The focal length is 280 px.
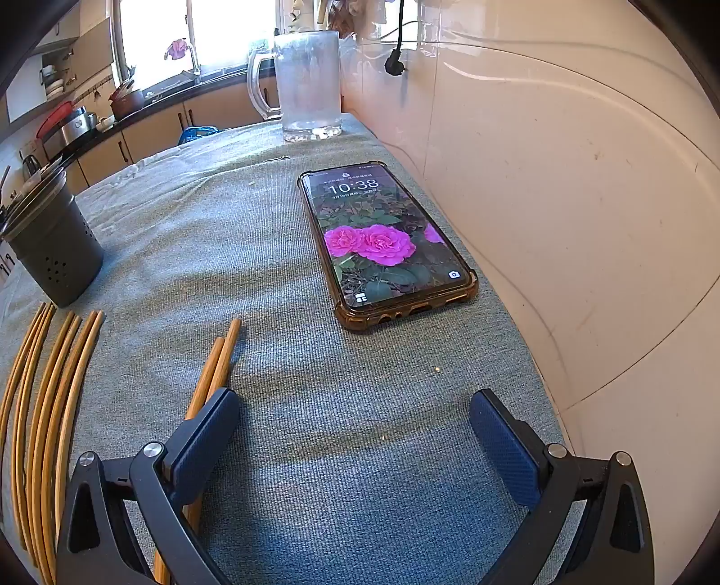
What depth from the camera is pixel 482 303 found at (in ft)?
0.467

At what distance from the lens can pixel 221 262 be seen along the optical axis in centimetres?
16.2

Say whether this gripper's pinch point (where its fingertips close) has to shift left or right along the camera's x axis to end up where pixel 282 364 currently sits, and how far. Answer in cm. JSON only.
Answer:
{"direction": "left", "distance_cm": 3.4}

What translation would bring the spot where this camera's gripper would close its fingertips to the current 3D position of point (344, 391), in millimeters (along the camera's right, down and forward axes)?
(-6, -2, -14)

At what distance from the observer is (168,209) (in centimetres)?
21.0

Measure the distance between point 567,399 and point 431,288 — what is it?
24.3 centimetres

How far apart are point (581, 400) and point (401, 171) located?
0.973ft

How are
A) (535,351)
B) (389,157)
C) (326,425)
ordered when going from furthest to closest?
1. (535,351)
2. (389,157)
3. (326,425)

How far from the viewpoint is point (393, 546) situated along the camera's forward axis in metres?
0.075

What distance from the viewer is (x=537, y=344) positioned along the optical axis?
0.276 metres

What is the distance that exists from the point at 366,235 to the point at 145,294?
0.153m

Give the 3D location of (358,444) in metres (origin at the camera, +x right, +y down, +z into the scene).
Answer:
(0.002, 0.053, 0.101)

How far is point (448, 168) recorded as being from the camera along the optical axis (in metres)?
0.377

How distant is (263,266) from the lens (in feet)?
0.529

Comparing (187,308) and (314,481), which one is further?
(187,308)

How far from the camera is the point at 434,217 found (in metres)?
0.188

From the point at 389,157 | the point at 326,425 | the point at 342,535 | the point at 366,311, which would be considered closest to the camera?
the point at 342,535

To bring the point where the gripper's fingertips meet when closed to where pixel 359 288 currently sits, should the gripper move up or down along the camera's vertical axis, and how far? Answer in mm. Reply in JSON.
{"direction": "up", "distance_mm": 48}

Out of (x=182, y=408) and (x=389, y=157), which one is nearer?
(x=182, y=408)

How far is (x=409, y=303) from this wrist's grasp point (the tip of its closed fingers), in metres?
0.048

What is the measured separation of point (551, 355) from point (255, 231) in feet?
1.049

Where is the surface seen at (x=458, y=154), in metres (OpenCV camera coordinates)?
(0.152, -0.229, 0.338)

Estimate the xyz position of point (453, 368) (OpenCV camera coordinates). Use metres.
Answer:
(0.045, 0.027, 0.120)

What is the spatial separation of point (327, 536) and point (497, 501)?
70 millimetres

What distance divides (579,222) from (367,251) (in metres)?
0.205

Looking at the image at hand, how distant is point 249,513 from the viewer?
81 mm

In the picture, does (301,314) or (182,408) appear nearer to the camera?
(182,408)
